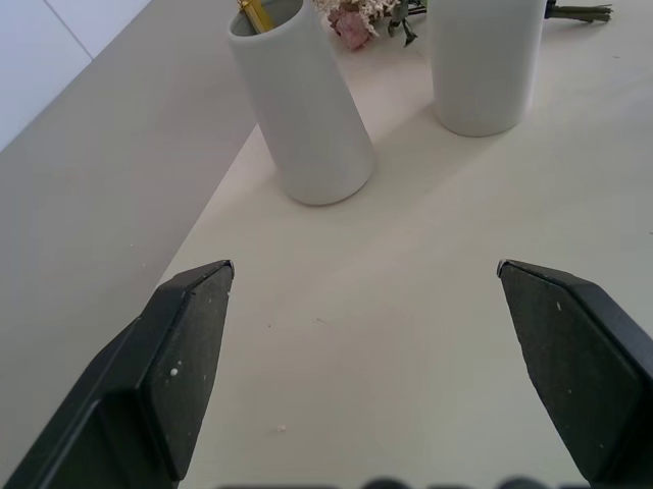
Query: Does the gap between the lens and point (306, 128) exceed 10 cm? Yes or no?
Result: Yes.
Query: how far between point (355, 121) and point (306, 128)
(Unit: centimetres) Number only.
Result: 3.6
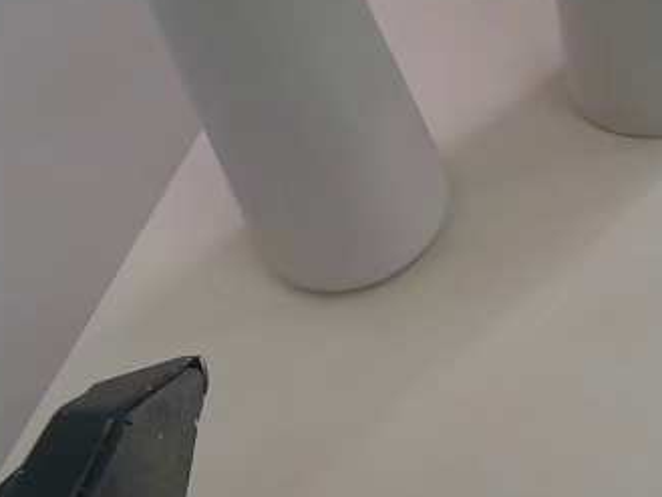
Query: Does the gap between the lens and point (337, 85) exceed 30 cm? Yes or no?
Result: No.
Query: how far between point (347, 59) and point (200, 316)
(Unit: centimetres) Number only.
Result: 11.2
